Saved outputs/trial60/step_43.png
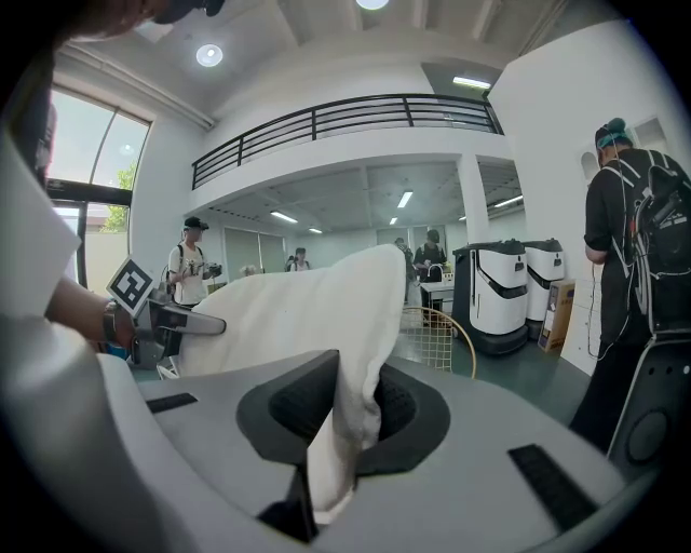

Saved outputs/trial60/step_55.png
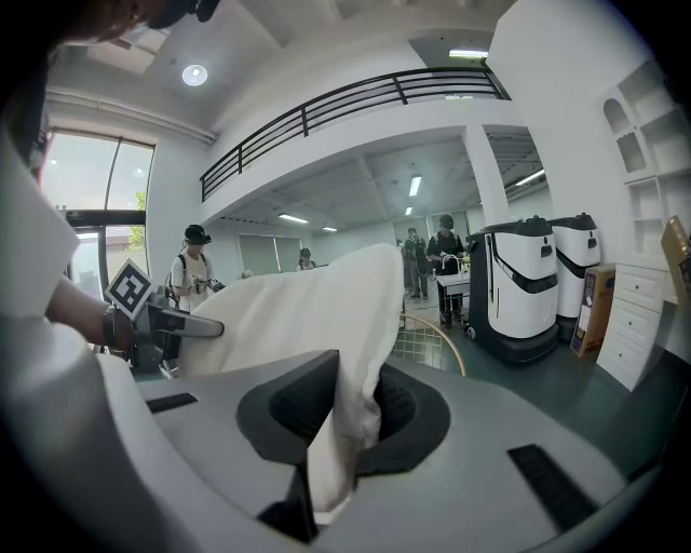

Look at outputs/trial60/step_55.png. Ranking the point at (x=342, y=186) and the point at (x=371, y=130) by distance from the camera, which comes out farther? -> point at (x=342, y=186)
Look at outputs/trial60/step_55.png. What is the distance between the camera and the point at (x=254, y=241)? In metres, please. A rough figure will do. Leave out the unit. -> 4.8
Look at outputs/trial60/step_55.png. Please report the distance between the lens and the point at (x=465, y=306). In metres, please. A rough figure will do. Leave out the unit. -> 2.0
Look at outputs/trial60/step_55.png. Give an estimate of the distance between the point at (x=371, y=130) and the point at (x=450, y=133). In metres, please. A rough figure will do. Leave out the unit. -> 1.0
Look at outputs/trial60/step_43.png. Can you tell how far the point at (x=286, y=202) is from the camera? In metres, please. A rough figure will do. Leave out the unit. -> 3.8
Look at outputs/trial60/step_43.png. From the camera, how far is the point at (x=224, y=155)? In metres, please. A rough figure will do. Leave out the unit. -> 2.5
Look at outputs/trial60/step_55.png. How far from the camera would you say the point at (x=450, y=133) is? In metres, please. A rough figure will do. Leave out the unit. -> 1.5
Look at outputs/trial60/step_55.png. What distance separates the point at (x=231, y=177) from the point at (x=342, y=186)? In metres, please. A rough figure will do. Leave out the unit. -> 2.4
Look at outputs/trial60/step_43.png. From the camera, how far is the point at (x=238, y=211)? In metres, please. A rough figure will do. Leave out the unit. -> 4.0
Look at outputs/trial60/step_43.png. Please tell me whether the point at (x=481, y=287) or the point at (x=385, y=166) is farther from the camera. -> point at (x=385, y=166)
